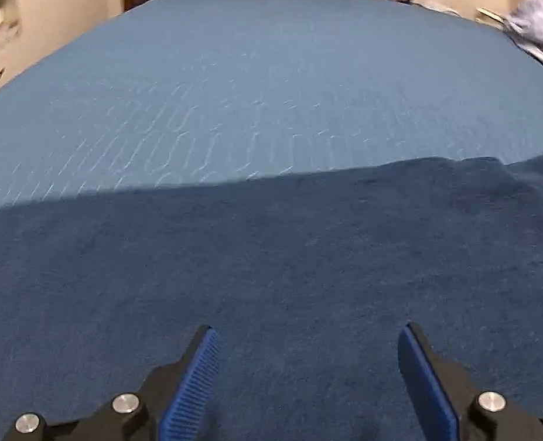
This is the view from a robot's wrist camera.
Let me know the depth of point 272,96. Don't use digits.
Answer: forty-six centimetres
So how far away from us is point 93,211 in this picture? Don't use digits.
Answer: twenty-nine centimetres
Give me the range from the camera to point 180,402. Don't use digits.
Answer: eight centimetres
